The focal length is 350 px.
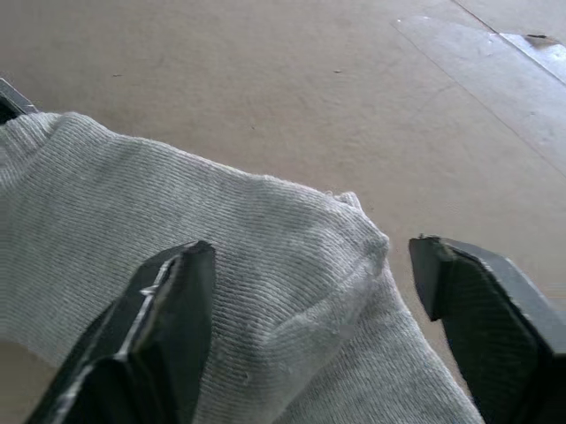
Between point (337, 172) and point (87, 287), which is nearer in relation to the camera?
point (87, 287)

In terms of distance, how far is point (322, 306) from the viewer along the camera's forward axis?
0.094 m

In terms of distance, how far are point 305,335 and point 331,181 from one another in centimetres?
6.0

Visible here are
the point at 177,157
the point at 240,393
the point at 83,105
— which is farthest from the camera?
the point at 83,105

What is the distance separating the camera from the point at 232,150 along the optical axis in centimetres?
13.8

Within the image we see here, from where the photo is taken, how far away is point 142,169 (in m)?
0.120

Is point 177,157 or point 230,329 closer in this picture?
point 230,329

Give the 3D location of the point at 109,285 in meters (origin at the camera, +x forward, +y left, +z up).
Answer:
(0.104, 0.053, -0.023)

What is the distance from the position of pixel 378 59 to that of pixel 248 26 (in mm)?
71

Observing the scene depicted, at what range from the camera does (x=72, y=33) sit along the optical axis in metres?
0.186

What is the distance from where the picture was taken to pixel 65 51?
0.586 feet

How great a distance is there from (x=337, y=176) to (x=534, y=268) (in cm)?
7.3

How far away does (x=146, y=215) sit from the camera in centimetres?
11.3

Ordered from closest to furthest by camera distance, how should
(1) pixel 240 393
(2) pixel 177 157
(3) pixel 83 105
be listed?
(1) pixel 240 393 → (2) pixel 177 157 → (3) pixel 83 105

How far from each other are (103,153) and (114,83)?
0.056m

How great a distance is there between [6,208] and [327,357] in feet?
0.375

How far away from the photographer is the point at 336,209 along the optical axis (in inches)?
4.42

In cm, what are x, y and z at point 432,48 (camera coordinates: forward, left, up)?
(17.6, -7.7, 8.4)

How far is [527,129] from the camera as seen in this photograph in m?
0.146

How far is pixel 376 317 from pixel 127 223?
0.082m

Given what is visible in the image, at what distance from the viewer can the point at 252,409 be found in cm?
8.8

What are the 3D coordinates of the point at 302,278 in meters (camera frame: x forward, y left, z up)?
(0.097, -0.005, -0.019)
